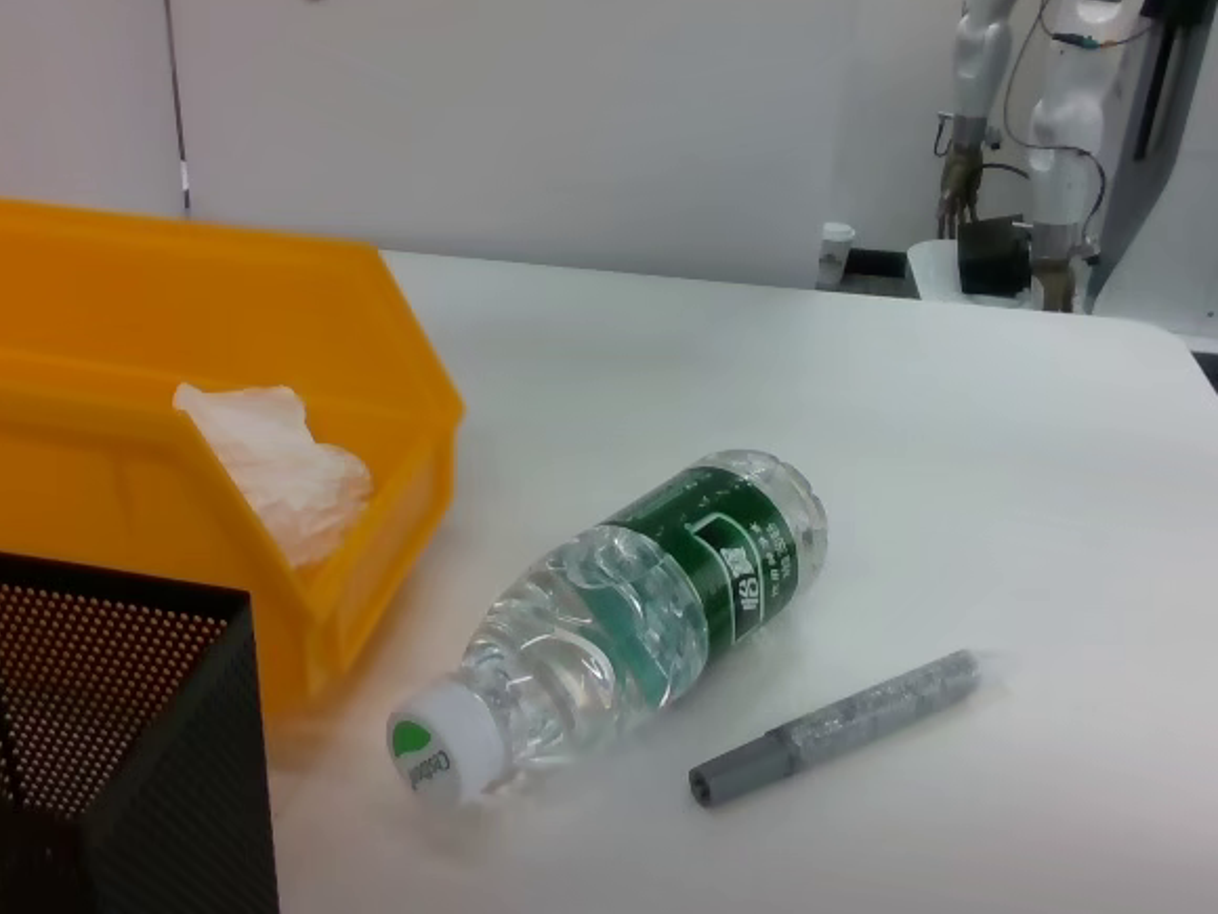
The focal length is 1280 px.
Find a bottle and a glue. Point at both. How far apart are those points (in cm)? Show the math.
Bottle: pixel (631, 610), depth ≈ 38.4 cm
Glue: pixel (843, 728), depth ≈ 40.3 cm
Offset in the image plane ≈ 7.8 cm
Depth offset = 40.3 − 38.4 = 1.9 cm
Straight-line distance = √(offset in the image plane² + depth offset²) = √(7.8² + 1.9²) = 8.0 cm
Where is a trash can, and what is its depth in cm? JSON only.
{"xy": [124, 328], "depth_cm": 48.9}
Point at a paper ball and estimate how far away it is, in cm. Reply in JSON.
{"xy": [284, 461], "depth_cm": 44.8}
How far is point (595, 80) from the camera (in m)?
0.748
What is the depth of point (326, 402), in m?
0.480
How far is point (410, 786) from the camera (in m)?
0.355
